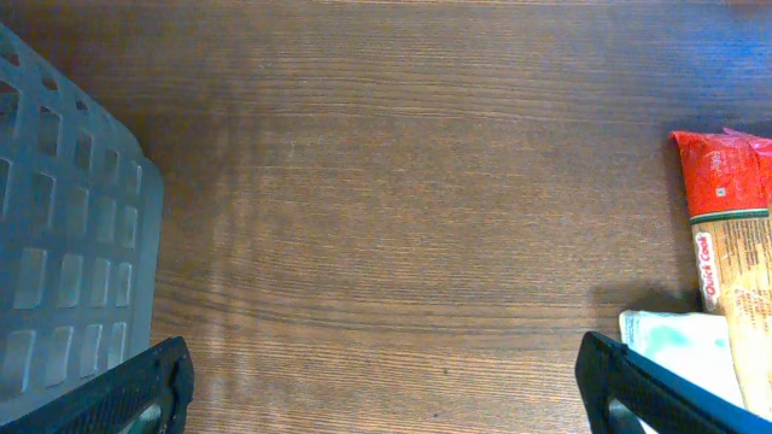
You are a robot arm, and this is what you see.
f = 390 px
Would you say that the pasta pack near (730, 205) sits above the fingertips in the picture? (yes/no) Yes.
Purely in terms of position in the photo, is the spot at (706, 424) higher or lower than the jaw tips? The spot at (706, 424) is lower in the photo.
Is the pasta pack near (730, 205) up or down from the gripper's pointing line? To aim directly at the pasta pack near (730, 205), the end effector must shift, in its own frame, down.
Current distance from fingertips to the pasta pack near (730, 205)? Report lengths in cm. About 28.1 cm from the pasta pack near (730, 205).
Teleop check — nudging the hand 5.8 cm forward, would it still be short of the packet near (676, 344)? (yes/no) yes
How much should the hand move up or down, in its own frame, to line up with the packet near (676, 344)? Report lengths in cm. For the arm to point straight at the packet near (676, 344), its up/down shift in the gripper's own frame is 10.2 cm down.
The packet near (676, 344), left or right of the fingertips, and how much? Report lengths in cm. 17.7 cm to the right to line up with the packet near (676, 344).
